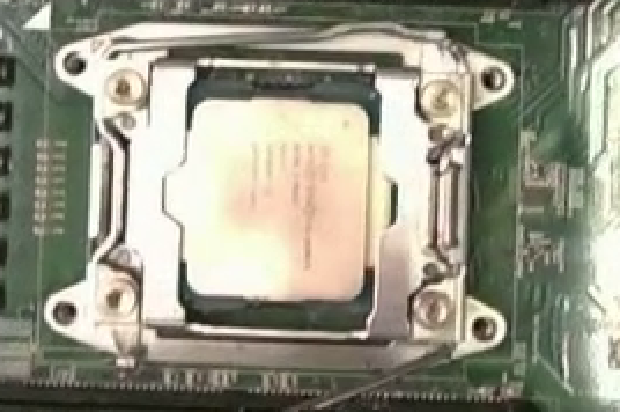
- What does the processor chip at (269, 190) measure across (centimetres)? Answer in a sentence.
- Side to side, the width of the processor chip at (269, 190) is about 4.5 cm.
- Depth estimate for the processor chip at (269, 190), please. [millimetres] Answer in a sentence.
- The processor chip at (269, 190) appears at a camera distance of 199 mm.
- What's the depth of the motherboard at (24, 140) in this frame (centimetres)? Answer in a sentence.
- In this image, the depth of the motherboard at (24, 140) is roughly 20.6 cm.
